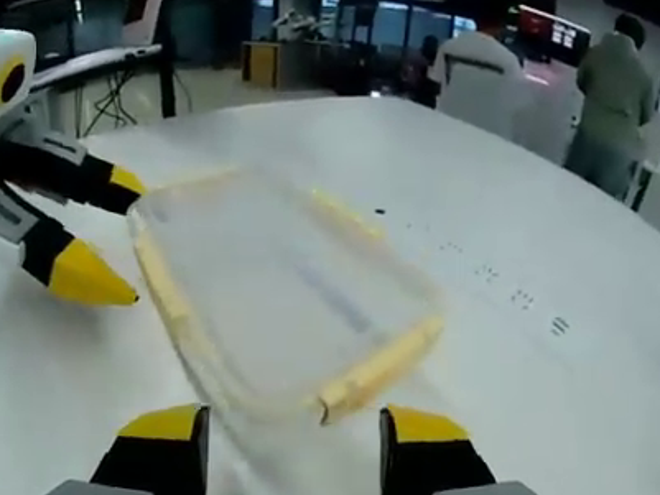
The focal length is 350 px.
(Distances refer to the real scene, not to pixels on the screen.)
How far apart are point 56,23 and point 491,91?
530.5 cm

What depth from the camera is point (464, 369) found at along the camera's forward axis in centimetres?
20.7

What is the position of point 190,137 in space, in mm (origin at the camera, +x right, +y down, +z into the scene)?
(-224, -184, 518)

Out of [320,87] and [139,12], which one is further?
[320,87]

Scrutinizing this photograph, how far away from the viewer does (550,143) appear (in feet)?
3.094

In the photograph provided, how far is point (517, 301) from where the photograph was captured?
0.268 meters

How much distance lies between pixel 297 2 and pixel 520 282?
235.88 inches

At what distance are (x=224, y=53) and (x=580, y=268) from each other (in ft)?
18.589

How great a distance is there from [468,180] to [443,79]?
163.4 centimetres

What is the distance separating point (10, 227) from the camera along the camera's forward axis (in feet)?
0.385

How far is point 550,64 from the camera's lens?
218.9cm

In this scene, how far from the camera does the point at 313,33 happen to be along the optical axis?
4.775 meters

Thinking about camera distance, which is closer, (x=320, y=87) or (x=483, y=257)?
(x=483, y=257)

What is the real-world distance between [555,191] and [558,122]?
60.7cm

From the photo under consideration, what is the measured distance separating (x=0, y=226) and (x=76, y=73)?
52.2 cm

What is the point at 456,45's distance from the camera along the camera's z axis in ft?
5.446

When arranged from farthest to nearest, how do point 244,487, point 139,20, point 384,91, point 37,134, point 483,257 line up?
point 384,91, point 139,20, point 483,257, point 37,134, point 244,487

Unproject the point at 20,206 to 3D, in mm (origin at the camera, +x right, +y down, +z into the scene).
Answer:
(-157, -23, 125)

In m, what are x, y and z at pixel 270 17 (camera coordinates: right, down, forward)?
(-0.828, -3.716, 4.655)

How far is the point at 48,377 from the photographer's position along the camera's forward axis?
5.96 inches

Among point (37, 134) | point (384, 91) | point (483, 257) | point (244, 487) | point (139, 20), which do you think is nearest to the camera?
point (244, 487)

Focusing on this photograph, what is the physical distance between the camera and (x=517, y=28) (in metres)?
2.192

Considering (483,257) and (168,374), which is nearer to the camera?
(168,374)
